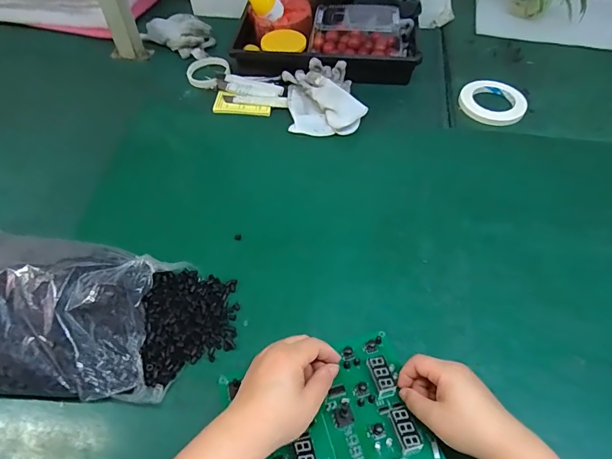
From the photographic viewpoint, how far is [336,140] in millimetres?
701

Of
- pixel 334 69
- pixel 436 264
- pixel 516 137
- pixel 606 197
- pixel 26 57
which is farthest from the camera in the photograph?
pixel 26 57

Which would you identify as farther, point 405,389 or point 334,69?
point 334,69

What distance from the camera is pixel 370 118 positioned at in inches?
28.61

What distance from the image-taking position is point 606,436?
0.407 m

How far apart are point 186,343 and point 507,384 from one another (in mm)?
369

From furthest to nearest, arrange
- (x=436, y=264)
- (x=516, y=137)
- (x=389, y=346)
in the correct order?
(x=516, y=137) > (x=436, y=264) > (x=389, y=346)

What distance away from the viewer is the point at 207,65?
2.755 feet

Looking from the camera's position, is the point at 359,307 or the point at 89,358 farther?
the point at 359,307

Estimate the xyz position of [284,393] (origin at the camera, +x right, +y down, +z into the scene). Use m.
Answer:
(-0.018, 0.136, 0.331)

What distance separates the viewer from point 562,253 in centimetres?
56.9

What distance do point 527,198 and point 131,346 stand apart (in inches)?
23.39

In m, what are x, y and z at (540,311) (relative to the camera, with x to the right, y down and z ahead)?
(0.295, 0.104, 0.503)

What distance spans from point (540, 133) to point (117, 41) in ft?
2.808

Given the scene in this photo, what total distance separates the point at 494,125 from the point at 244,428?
2.145ft

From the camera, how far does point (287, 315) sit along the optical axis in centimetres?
50.8

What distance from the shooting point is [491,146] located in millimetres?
688

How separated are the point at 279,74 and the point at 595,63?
668mm

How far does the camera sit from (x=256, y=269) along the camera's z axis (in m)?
0.547

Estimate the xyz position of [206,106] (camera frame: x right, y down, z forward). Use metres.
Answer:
(-0.192, -0.237, 0.769)

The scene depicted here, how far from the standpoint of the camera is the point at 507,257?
0.552 m

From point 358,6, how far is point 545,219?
1.919ft

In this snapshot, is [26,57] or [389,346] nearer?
[389,346]
